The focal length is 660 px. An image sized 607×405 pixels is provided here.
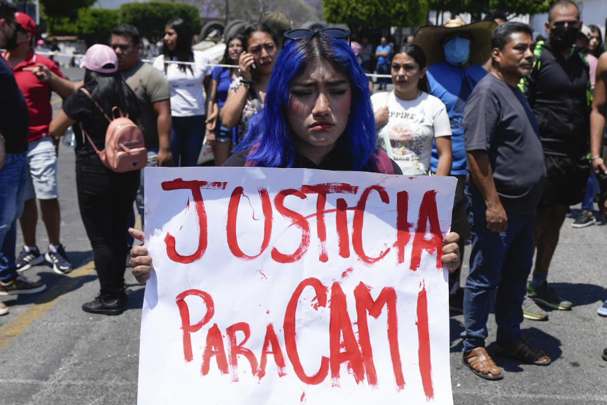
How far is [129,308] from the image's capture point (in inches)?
186

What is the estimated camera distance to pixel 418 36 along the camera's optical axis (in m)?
4.94

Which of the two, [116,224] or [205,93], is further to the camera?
[205,93]

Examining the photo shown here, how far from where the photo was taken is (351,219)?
2.02 m

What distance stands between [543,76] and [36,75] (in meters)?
3.76

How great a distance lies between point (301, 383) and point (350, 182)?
609 mm

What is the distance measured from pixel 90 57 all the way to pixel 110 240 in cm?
127

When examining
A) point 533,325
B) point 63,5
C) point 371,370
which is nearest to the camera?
point 371,370

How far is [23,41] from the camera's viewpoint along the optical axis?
5219 mm

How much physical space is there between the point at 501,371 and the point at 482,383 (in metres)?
0.20

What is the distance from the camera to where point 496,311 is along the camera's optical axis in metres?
3.93

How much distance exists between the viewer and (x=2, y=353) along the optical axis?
13.0 feet

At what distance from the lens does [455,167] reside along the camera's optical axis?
4.70 metres

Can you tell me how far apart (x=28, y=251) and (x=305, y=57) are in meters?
4.38

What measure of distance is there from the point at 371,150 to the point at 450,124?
8.69ft

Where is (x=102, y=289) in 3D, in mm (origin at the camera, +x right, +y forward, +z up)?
(-1403, 4621, -610)

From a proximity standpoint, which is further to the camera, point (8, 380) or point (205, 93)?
point (205, 93)

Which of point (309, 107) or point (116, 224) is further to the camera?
point (116, 224)

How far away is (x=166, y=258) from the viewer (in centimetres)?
199

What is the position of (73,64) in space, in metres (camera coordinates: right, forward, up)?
(-15.13, 43.50, 9.07)

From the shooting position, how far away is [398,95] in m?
4.38

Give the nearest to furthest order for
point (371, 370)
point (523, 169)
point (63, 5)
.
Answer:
point (371, 370)
point (523, 169)
point (63, 5)

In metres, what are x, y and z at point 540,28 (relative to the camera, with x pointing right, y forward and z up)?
(14.21, 39.56, 10.41)
